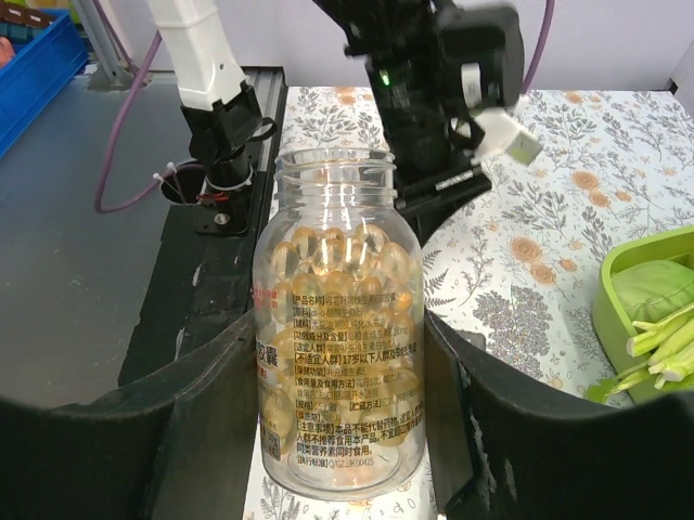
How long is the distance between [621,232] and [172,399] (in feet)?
2.095

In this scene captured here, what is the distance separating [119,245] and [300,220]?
515mm

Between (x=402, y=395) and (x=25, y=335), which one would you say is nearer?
(x=402, y=395)

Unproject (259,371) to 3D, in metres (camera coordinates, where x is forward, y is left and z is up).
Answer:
(0.119, 0.025, -0.030)

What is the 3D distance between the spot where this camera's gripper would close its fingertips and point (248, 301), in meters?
0.370

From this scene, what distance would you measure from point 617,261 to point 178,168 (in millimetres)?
584

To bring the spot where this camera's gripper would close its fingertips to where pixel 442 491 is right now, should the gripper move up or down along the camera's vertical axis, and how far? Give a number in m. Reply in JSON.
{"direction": "down", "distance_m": 0.040}

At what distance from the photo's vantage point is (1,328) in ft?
1.551

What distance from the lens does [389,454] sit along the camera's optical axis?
0.110 m

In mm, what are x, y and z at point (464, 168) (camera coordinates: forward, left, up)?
(393, -108, 89)

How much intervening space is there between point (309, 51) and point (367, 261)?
30.08 inches

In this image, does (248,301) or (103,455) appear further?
(248,301)

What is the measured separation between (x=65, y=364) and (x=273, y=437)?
440 millimetres

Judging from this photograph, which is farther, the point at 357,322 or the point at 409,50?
the point at 409,50

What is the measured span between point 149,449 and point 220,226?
20.47 inches

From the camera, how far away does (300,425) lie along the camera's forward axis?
10.9 centimetres

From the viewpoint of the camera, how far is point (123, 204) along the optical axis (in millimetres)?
588

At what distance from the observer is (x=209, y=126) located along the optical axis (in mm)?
485

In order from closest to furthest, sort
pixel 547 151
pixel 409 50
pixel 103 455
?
1. pixel 103 455
2. pixel 409 50
3. pixel 547 151

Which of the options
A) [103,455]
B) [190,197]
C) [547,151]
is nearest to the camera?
[103,455]

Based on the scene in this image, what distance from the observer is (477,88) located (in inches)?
12.17

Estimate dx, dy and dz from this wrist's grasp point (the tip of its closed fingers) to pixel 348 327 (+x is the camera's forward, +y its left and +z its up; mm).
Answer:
(-42, -2, 3)

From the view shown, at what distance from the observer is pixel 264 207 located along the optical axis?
1.929 ft

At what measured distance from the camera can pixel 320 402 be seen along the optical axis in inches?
4.22

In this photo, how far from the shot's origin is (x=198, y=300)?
0.497 meters

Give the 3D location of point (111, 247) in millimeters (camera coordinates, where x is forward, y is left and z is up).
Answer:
(543, 303, 22)

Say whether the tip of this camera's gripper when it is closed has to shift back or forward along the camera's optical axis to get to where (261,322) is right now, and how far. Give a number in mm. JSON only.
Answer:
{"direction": "back", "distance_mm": 32}
